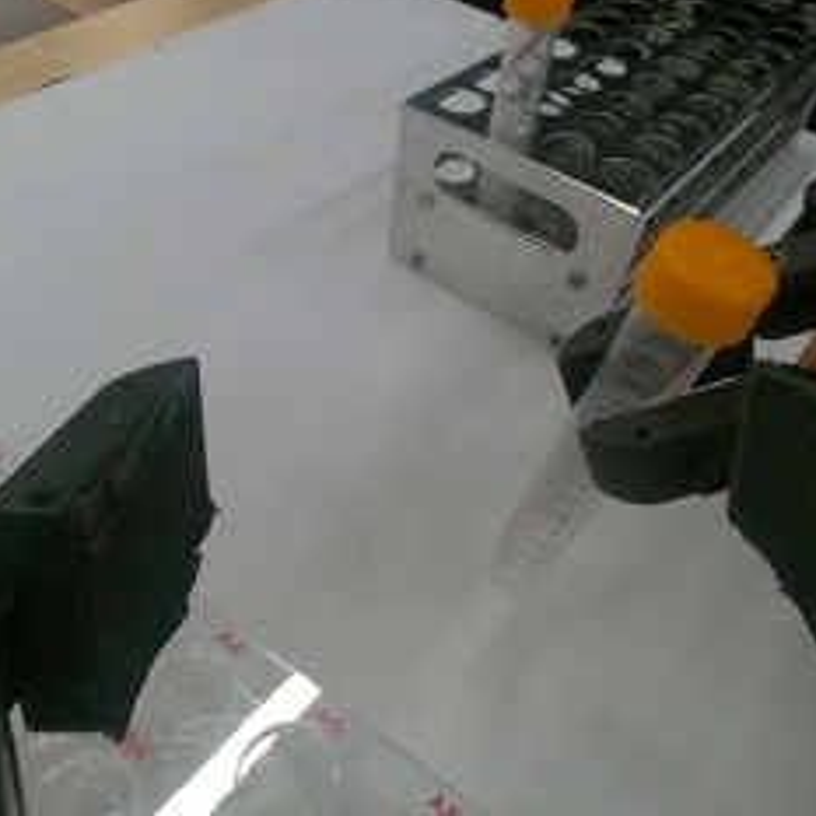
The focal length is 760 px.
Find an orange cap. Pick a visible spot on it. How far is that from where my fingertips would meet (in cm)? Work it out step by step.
Where the fingertips would meet: at (459, 409), depth: about 11.2 cm
Orange cap: at (705, 278), depth: about 12.2 cm
Forward = object depth - fingertip depth = 12.2 - 11.2 = 1.0 cm
Right of the fingertips: about 4.0 cm
Down from the fingertips: about -2.1 cm
Total distance = sqrt(forward^2 + right^2 + down^2) = sqrt(1.0^2 + 4.0^2 + (-2.1)^2) = 4.6 cm
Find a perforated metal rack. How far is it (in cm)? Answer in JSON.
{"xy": [695, 61], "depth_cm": 32.6}
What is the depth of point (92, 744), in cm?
13.4
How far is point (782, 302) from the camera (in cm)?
15.0
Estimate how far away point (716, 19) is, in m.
0.362
